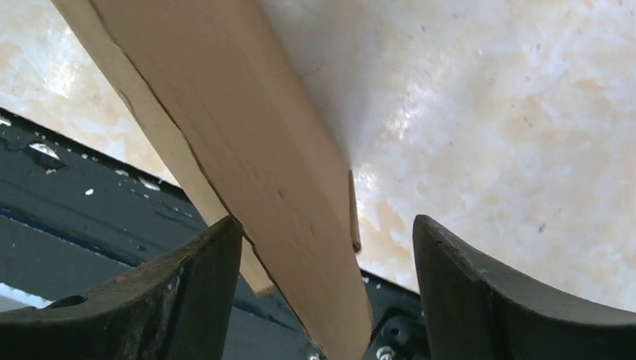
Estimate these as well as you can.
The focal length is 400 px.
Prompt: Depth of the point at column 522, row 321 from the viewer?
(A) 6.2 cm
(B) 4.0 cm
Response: (A) 6.2 cm

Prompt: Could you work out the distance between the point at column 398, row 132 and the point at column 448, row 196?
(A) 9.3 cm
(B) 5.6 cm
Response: (B) 5.6 cm

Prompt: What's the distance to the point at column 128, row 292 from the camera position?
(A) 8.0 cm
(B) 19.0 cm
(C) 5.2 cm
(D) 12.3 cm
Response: (A) 8.0 cm

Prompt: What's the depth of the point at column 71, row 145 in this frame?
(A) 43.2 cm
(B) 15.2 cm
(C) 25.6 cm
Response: (C) 25.6 cm

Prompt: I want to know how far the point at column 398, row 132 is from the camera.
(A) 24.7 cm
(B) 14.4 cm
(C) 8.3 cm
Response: (A) 24.7 cm

